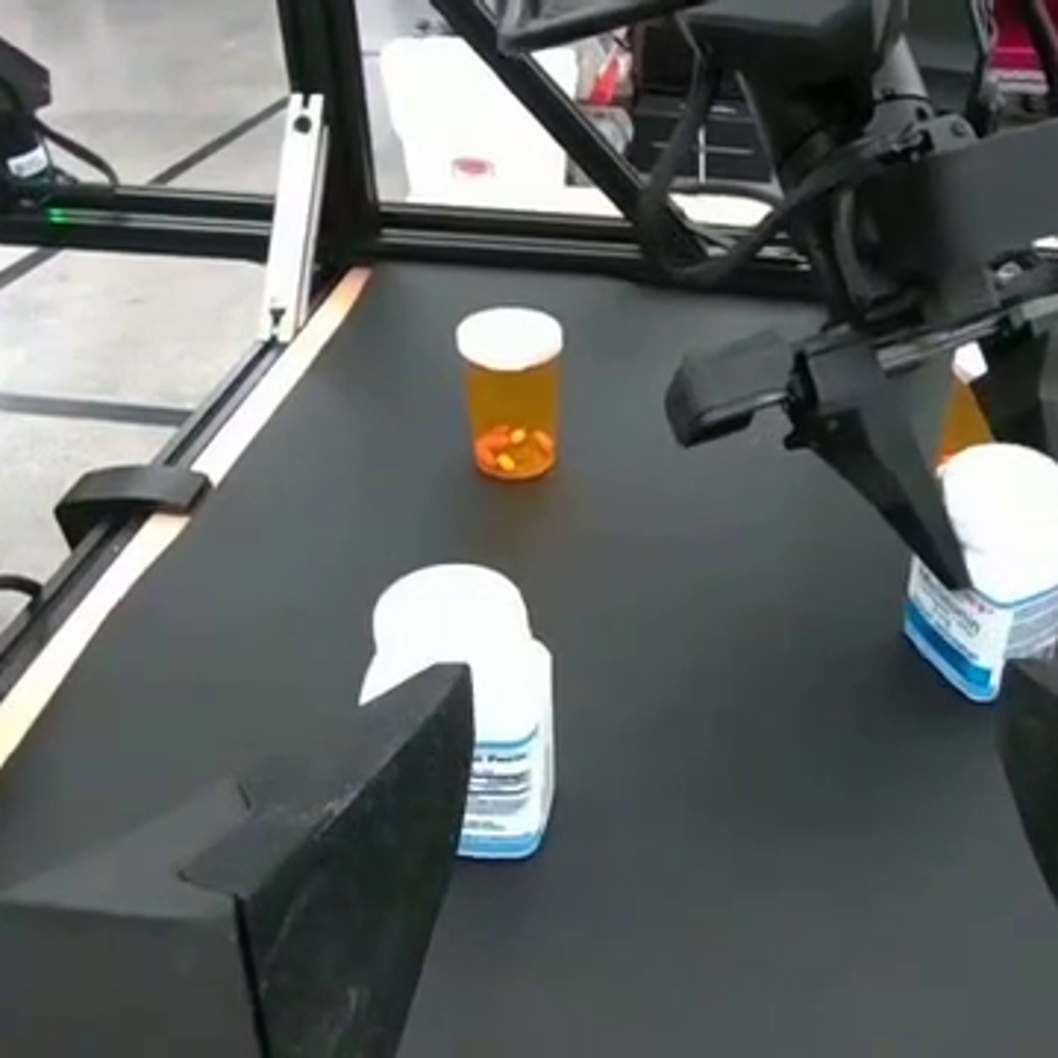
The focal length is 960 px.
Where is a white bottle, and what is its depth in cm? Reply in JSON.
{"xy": [980, 627], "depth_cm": 31.7}
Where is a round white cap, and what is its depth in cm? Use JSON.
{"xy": [451, 606], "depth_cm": 25.0}
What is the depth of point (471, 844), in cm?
28.0
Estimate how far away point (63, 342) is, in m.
2.17
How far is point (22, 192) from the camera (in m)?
0.62
